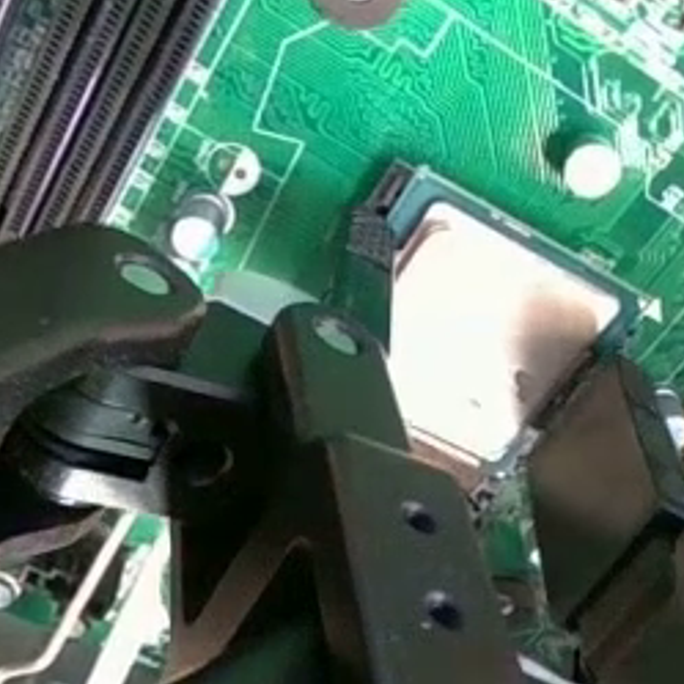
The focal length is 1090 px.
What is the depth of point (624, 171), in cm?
14.5
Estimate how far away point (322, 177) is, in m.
0.145
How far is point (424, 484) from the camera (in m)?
0.095
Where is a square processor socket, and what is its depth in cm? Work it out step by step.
Position in the image: (495, 320)
Opposite edges: (423, 438), (529, 248)
Apparent size = √((529 - 423)² + (438 - 248)²) = 218 px
Actual size ≈ 3.3 cm
Distance from the camera = focal length · actual size / apparent size = 1090 · 3.3 / 218 = 16.5 cm
